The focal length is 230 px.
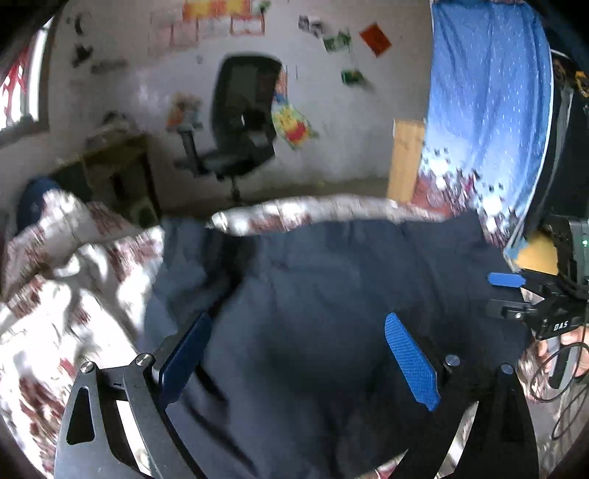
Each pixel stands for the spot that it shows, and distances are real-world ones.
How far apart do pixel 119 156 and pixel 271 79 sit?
0.905 meters

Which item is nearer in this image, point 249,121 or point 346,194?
point 249,121

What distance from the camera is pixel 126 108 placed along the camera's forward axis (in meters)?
1.119

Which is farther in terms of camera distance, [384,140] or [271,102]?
[384,140]

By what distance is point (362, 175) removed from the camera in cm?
225.2

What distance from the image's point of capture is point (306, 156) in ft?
6.402

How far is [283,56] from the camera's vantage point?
4.492ft

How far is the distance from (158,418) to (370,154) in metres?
2.482

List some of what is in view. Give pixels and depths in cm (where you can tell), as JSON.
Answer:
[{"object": "blue patterned curtain", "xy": [486, 110]}, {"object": "floral bedspread", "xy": [55, 294]}, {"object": "wooden board", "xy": [405, 158], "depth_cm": 130.7}, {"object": "dark navy padded jacket", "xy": [331, 287]}]

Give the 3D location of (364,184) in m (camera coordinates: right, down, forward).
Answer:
(0.689, -0.630, 2.132)

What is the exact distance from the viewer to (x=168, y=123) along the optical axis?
1366 mm

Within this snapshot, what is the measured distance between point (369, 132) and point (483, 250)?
2144 millimetres

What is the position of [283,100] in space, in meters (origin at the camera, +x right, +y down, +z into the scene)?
(-0.102, -1.226, 1.599)

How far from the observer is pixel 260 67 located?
786 mm

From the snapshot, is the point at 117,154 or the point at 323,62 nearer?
the point at 117,154

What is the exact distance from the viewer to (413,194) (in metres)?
1.056

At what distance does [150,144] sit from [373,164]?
2.160m

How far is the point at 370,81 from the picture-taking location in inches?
66.21
